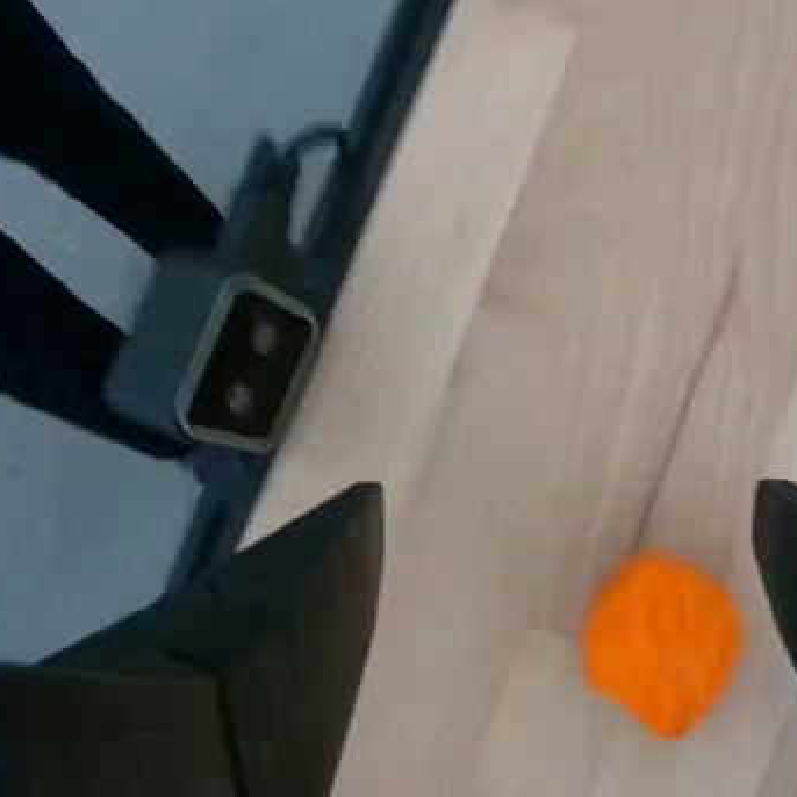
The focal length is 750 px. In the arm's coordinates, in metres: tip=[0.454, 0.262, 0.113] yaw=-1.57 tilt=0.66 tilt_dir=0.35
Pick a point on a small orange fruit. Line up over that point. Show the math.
Small orange fruit: pixel (665, 642)
Where the gripper would land: (628, 539)
Gap right in the picture ≈ 0.010 m
Gap up in the picture ≈ -0.024 m
Picture right, in the arm's axes = (cos(yaw), sin(yaw)) = (cos(-1.57), sin(-1.57)) = (0.001, -1.000)
Picture up, in the arm's axes = (-sin(yaw), cos(yaw)) = (1.000, 0.001)
Move = gap right × picture right + gap up × picture up = 0.010 × (0.001, -1.000) + (-0.024) × (1.000, 0.001) = (-0.024, -0.010) m
Goal = tip + move = (0.454, 0.262) + (-0.024, -0.010) = (0.430, 0.252) m
Distance to move = √((-0.024)² + (-0.010)²) = 0.026 m
Lined up already (within 0.02 m)? 0.026 ≥ 0.02, so no
